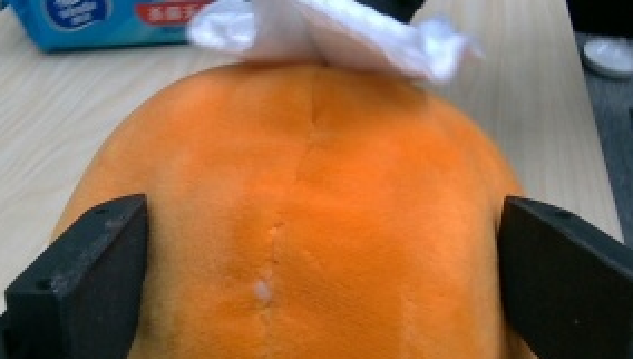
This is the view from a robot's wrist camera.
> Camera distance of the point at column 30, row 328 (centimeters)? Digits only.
5.7
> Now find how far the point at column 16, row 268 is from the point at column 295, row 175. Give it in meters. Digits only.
0.153
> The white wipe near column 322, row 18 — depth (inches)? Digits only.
4.0
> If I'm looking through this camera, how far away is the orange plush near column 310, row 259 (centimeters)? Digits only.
7.6
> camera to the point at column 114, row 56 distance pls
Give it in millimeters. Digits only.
281
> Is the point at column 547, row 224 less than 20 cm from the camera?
yes
